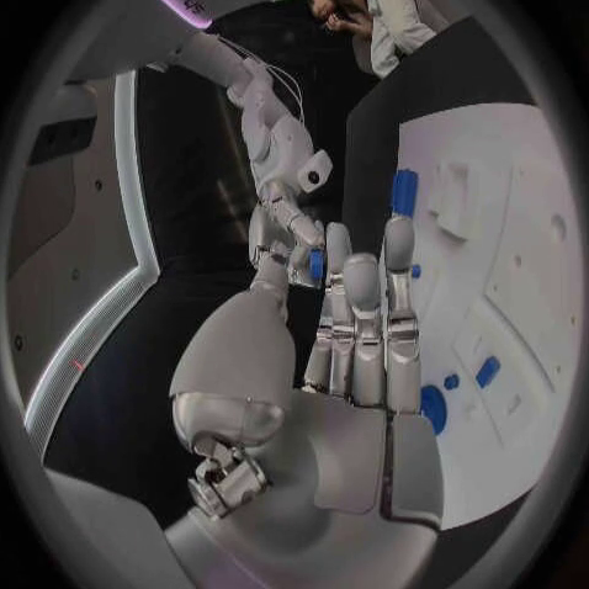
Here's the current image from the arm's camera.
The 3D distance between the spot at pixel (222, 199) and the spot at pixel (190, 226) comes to 19.2 in.
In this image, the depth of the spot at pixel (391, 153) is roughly 10.2 in.
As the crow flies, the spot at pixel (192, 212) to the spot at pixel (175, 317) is 30.8 in.
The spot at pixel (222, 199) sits 46.5 in from the camera.
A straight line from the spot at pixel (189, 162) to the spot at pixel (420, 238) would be 61.0 in long.
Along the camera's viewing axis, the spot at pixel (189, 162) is 40.4 in out.
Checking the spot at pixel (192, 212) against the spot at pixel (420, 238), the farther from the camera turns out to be the spot at pixel (192, 212).
